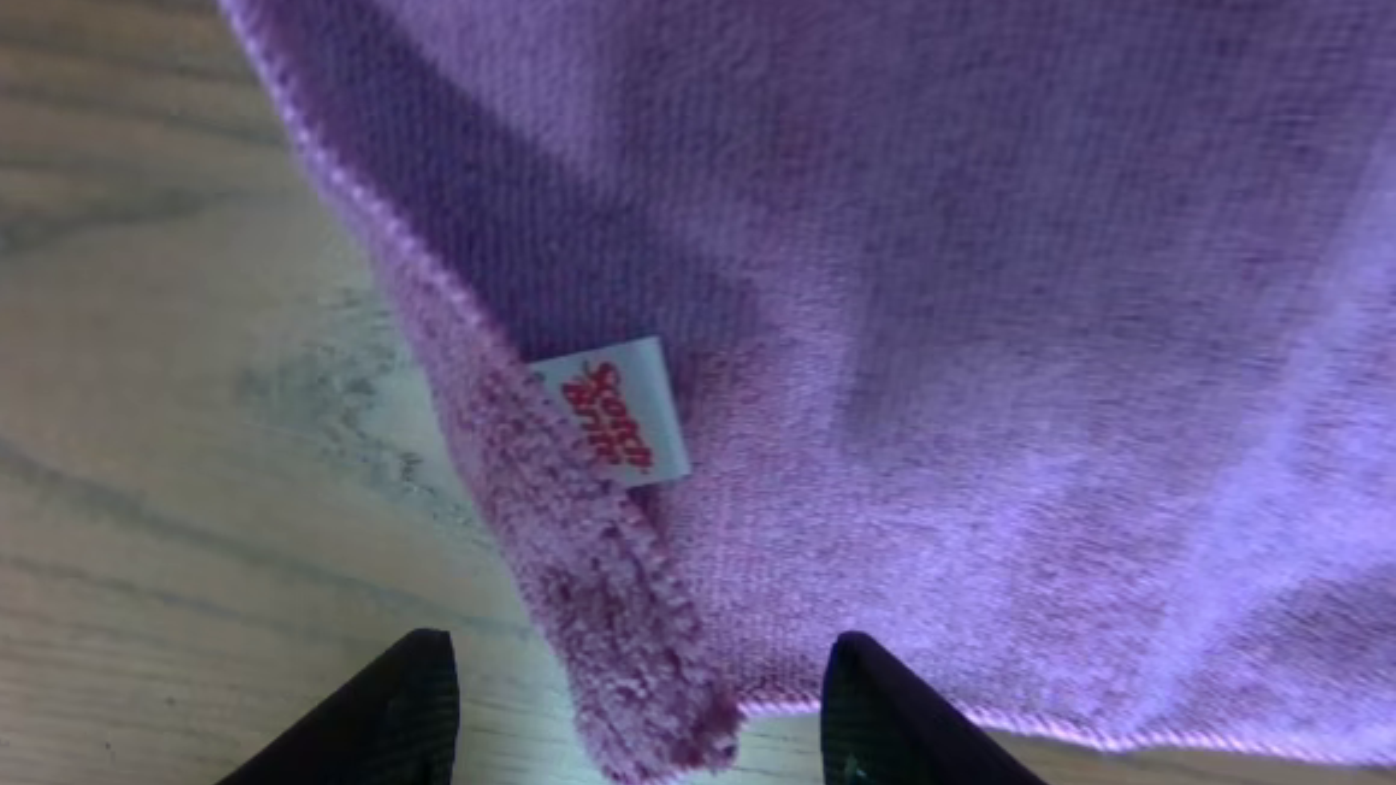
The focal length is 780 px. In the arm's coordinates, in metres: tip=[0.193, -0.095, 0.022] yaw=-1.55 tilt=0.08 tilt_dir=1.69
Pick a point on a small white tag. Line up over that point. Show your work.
Small white tag: pixel (607, 384)
Spot straight below the gripper: (629, 638)
Offset right in the image ≈ -0.006 m
Offset up in the image ≈ 0.023 m
Image right, in the arm's axes = (cos(yaw), sin(yaw)) = (cos(-1.55), sin(-1.55)) = (0.021, -1.000)
Image up, in the arm's axes = (-sin(yaw), cos(yaw)) = (1.000, 0.021)
Move = offset right × image right + offset up × image up = -0.006 × (0.021, -1.000) + 0.023 × (1.000, 0.021) = (0.023, 0.006) m
Goal = tip + move = (0.193, -0.095) + (0.023, 0.006) = (0.216, -0.089) m
Length of the move = √(0.023² + 0.006²) = 0.024 m
Lined up already (within 0.02 m)? 0.024 ≥ 0.02, so no
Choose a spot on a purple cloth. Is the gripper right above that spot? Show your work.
Purple cloth: pixel (975, 198)
Spot straight below the gripper: (629, 638)
Offset right in the image ≈ 0.042 m
Offset up in the image ≈ 0.051 m
Image right, in the arm's axes = (cos(yaw), sin(yaw)) = (cos(-1.55), sin(-1.55)) = (0.021, -1.000)
Image up, in the arm's axes = (-sin(yaw), cos(yaw)) = (1.000, 0.021)
Move = offset right × image right + offset up × image up = 0.042 × (0.021, -1.000) + 0.051 × (1.000, 0.021) = (0.052, -0.041) m
Goal = tip + move = (0.193, -0.095) + (0.052, -0.041) = (0.245, -0.136) m
Length of the move = √(0.052² + (-0.041)²) = 0.066 m
Lined up (within 0.02 m)? 0.066 ≥ 0.02, so no
